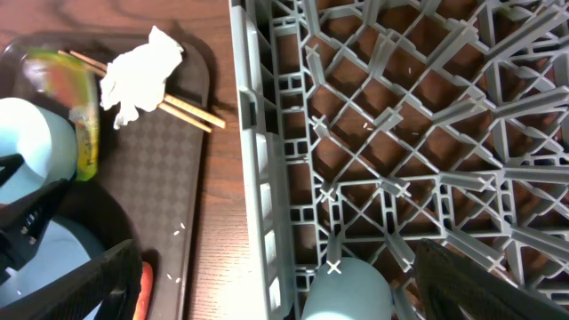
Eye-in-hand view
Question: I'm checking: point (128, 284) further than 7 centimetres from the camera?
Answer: Yes.

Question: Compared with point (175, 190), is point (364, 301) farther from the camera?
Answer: No.

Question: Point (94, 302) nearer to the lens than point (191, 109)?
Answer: Yes.

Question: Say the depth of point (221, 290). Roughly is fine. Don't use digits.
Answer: Thirty-two centimetres.

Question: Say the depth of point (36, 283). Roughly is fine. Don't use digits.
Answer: Thirty-seven centimetres.

